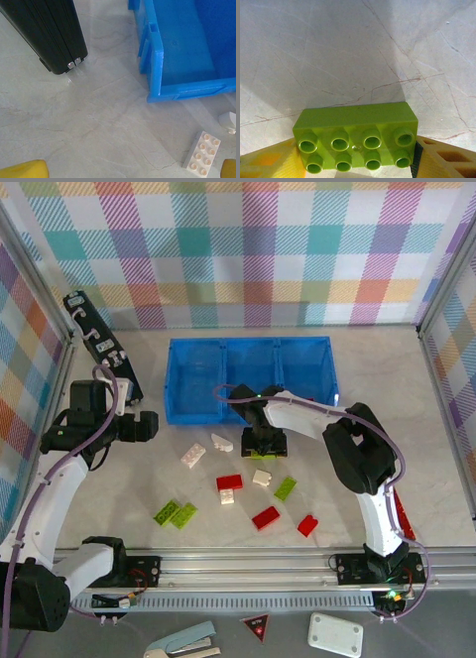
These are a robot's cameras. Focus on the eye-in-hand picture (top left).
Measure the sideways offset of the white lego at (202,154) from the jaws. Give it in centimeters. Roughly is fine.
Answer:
right: 10 cm
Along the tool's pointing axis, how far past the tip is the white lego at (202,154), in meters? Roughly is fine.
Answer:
0.13 m
